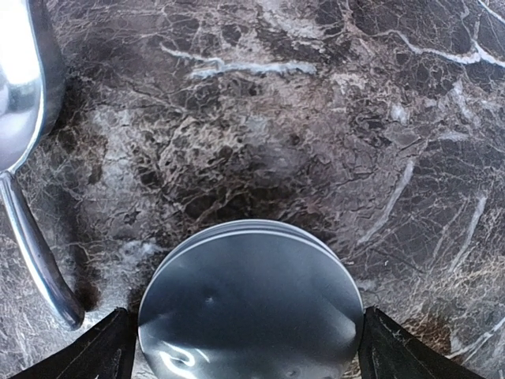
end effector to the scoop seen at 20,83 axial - 24 millimetres.
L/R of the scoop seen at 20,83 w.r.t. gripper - Left.
